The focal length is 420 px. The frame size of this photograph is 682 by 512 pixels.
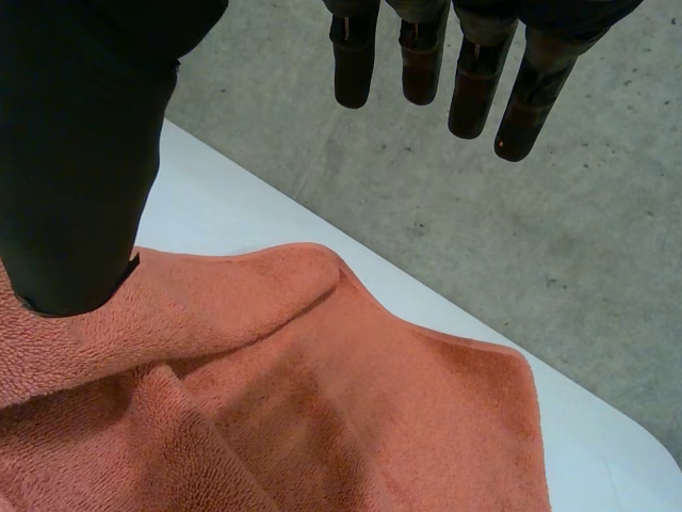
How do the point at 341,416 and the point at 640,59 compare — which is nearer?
the point at 341,416

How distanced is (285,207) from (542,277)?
40.1cm

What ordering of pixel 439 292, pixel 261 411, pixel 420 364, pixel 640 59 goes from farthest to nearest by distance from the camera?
pixel 439 292 > pixel 640 59 > pixel 420 364 > pixel 261 411

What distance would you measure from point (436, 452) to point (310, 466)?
0.111m

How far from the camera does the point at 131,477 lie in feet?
0.667

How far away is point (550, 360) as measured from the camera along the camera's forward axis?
24.33 inches

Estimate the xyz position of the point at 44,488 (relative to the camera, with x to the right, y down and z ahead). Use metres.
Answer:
(-0.129, 0.104, 0.184)

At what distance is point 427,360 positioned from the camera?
417mm

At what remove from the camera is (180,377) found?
265mm

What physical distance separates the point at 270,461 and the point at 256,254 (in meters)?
0.203

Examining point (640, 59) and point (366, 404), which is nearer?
point (366, 404)

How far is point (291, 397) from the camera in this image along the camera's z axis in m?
0.298

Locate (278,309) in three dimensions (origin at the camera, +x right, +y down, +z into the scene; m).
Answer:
(-0.048, 0.047, 0.344)

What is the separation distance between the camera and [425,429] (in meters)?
0.334

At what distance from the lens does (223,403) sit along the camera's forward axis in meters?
0.265

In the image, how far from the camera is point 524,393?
37.5cm

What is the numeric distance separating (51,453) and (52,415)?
20 mm

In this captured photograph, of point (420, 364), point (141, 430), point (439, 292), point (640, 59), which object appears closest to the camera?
point (141, 430)

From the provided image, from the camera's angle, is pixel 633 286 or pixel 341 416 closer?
pixel 341 416

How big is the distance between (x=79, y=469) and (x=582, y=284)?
0.608 m

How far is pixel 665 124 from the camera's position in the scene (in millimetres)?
515

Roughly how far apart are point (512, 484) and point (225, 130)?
2.234 feet

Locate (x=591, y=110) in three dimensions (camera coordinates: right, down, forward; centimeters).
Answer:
(33.1, -18.5, 54.1)
